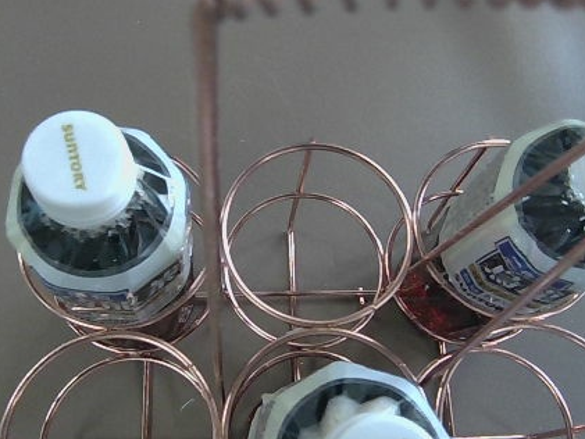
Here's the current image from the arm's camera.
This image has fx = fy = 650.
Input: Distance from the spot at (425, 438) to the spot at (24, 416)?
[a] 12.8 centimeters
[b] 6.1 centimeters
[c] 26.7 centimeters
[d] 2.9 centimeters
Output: c
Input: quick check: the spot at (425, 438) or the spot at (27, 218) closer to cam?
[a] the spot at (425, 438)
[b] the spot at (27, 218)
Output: a
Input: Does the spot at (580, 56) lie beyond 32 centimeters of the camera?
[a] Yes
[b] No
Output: a
